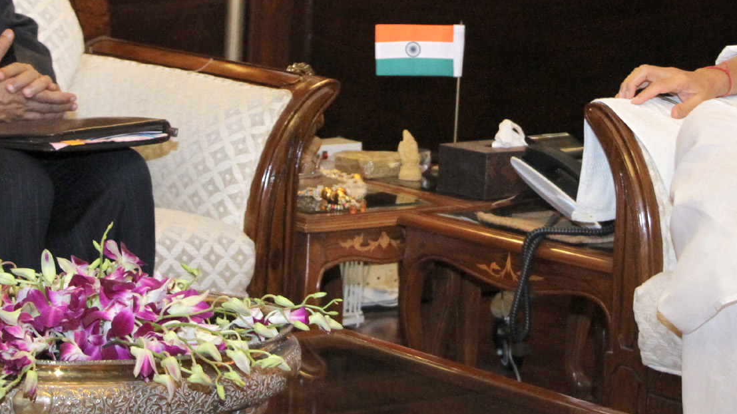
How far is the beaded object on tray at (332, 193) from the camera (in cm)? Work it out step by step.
Endpoints: (298, 191), (366, 193)
Actual span ~ 13.0 cm
Apparent span = sqrt((366 - 298)**2 + (193 - 191)**2) = 68 px
Focal length ~ 1410 px
Distance from the camera = focal length * actual span / apparent span = 1410 * 13.0 / 68 = 269.6 cm
